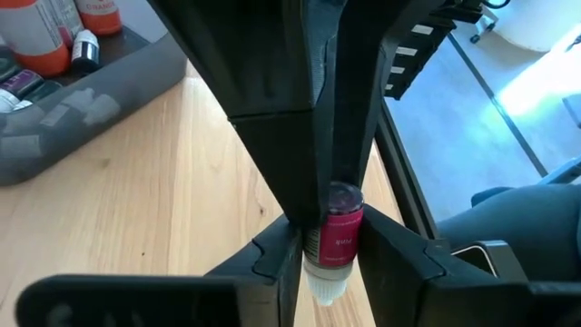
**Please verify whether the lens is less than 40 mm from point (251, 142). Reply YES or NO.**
NO.

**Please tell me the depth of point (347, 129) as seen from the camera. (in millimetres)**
88

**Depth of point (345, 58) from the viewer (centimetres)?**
7.9

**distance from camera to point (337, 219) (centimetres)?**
8.6

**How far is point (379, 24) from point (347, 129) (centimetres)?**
2.9

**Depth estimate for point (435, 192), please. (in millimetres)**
1051

